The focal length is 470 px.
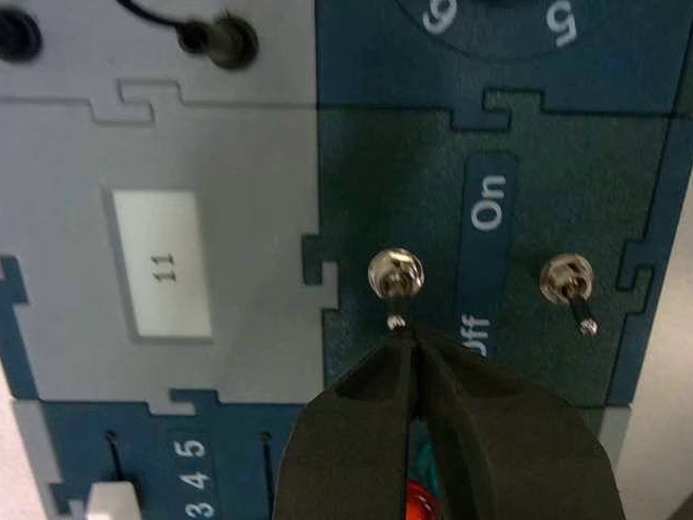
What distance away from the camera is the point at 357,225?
14.4 centimetres

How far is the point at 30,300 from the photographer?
16.0 centimetres

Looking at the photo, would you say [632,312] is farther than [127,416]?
No

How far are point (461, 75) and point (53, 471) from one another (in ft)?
0.660

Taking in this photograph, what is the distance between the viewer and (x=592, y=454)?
0.068 metres

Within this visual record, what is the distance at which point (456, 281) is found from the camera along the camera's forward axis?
148mm

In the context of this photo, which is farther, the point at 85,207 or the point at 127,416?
the point at 127,416

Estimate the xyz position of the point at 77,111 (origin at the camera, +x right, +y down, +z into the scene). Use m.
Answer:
(-0.075, -0.042, 0.137)

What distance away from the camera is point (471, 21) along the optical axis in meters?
0.121

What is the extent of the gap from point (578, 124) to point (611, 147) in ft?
0.041

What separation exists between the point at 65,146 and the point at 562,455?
0.149 m

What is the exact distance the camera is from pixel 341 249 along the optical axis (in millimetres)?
147

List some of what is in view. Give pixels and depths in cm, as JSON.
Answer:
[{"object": "twin switch", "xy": [565, 282], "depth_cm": 14.0}, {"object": "top switch", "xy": [395, 275], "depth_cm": 14.7}]

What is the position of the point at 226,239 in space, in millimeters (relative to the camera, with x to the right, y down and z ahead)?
(-37, -6, 149)

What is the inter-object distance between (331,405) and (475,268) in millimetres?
78

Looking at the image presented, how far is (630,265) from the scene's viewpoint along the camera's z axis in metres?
0.143

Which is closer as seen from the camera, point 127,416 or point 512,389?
point 512,389

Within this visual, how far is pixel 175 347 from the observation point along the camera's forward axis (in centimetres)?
16.3
